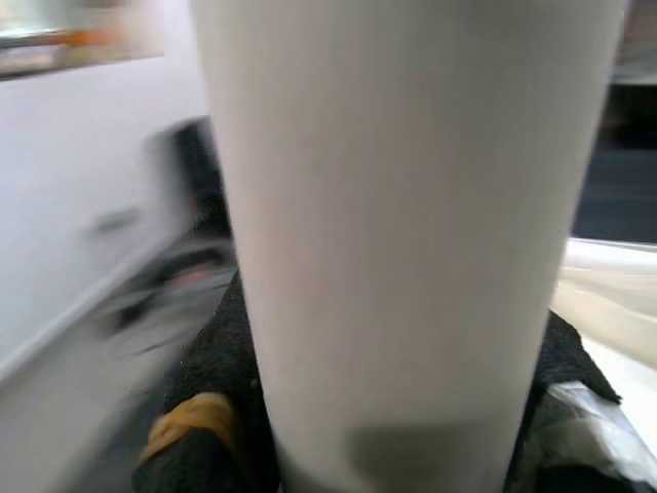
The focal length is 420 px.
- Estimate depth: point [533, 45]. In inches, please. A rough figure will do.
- 2 in
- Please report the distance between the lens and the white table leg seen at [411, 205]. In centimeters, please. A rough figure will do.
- 5 cm
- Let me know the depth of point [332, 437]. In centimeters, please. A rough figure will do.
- 6 cm
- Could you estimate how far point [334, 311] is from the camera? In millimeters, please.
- 56 mm
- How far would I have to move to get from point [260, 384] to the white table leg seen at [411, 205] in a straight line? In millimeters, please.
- 36 mm
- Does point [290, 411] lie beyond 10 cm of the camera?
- no
